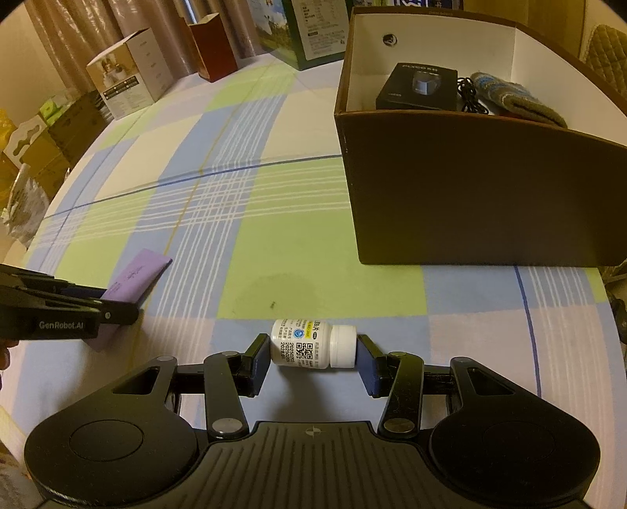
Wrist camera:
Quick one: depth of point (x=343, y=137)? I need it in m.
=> 0.118 m.
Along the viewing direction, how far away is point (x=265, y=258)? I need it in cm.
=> 22.8 cm.
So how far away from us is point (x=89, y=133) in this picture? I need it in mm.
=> 953 mm.
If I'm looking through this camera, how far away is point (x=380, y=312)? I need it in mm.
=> 185 mm.
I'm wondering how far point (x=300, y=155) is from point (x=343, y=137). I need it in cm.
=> 18.7 cm.
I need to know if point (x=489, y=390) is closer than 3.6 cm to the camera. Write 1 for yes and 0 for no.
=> 0
